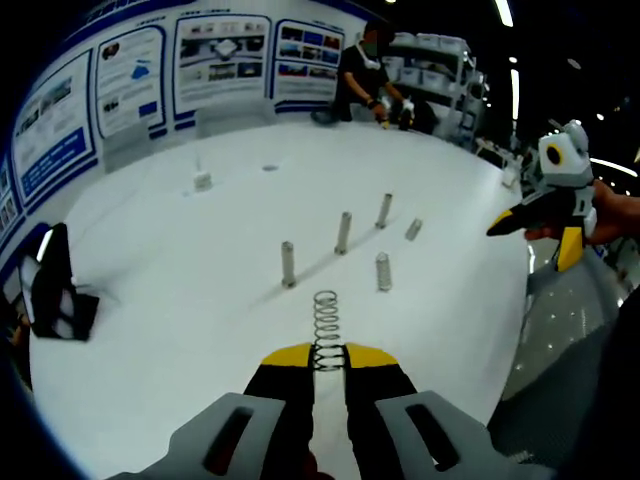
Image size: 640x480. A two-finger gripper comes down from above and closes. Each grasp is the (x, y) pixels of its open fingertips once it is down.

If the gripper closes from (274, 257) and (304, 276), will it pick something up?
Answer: Yes

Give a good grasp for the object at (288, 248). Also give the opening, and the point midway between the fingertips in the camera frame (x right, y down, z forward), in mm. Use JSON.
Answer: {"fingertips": [[276, 276], [298, 258]], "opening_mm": 33, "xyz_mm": [-37, 23, 216]}

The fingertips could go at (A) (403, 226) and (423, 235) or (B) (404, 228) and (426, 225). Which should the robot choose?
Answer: A

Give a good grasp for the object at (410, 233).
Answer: [[397, 221], [429, 240]]

